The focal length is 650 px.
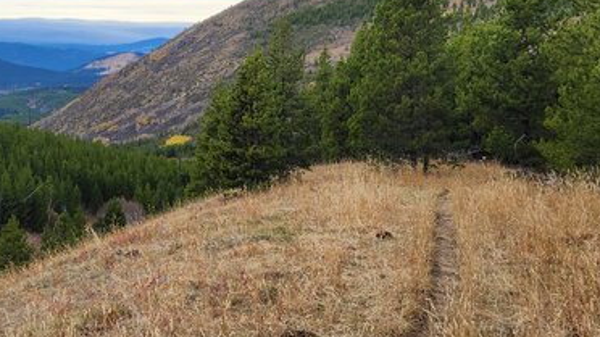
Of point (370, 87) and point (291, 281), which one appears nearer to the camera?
point (291, 281)

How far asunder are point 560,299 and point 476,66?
35740 millimetres

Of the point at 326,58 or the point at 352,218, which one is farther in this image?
the point at 326,58

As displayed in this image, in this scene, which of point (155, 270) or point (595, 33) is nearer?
point (155, 270)

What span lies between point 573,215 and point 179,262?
6456 millimetres

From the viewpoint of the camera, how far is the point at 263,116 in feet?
122

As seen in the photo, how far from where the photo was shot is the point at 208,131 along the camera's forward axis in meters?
47.3

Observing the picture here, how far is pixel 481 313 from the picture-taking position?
7572 mm

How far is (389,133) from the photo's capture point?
1359 inches

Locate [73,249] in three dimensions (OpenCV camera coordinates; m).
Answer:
(-5.35, 1.92, 14.59)

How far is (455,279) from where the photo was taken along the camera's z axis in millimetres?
9122

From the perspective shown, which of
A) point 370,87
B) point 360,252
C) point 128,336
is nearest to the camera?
point 128,336

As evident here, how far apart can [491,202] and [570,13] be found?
120 feet

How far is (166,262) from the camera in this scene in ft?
34.8

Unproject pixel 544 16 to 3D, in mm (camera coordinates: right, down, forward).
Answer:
(12223, -7854, 36497)

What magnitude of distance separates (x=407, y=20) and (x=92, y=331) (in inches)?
1136

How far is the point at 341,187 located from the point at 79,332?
1260 centimetres

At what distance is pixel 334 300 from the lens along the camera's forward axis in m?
7.98

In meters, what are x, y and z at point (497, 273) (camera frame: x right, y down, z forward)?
(2.49, 1.37, 9.14)

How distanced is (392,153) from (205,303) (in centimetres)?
2863

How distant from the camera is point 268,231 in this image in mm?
12731

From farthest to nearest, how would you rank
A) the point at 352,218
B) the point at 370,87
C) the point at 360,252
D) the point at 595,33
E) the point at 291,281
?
1. the point at 370,87
2. the point at 595,33
3. the point at 352,218
4. the point at 360,252
5. the point at 291,281

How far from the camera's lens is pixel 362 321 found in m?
7.26
